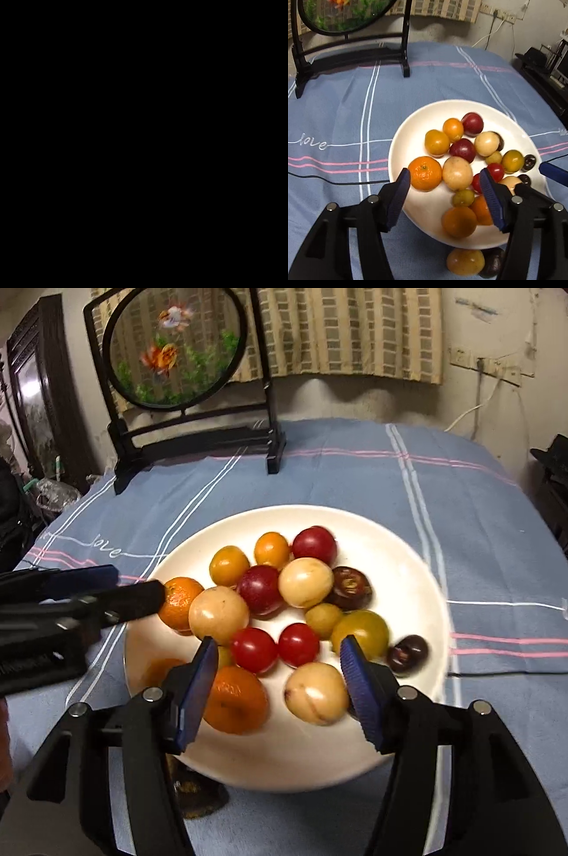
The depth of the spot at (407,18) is 29.7 cm.
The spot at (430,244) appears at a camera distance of 16.1 cm.
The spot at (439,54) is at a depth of 46.1 cm.
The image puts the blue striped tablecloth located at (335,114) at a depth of 26.5 cm.
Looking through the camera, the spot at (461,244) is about 13.6 cm away.
